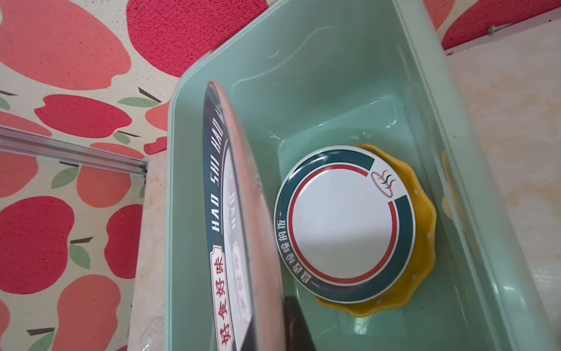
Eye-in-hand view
**Question:** Hey, which is nearer the camera, the point at column 215, row 136 or the yellow scalloped plate at column 424, row 227?
(a) the point at column 215, row 136
(b) the yellow scalloped plate at column 424, row 227
**Answer:** (a)

**Question:** Check if the point at column 46, row 113 is closer to camera than the point at column 393, row 263.
(a) No
(b) Yes
**Answer:** (a)

**Question:** I need to know which of the point at column 367, row 261 and the point at column 20, row 131 is farther from the camera.
(a) the point at column 20, row 131
(b) the point at column 367, row 261
**Answer:** (a)

**Question:** What's the depth to the red-ringed plate at column 344, row 219?
(a) 0.32 m
(b) 0.83 m
(c) 0.51 m
(d) 1.33 m
**Answer:** (a)

**Question:** Depth to the point at column 286, row 117, please.
(a) 0.35 m
(b) 0.15 m
(c) 0.53 m
(d) 0.23 m
**Answer:** (a)

**Question:** Could you estimate how far the point at column 459, row 13 is from the camera?
(a) 0.28 m
(b) 0.41 m
**Answer:** (a)

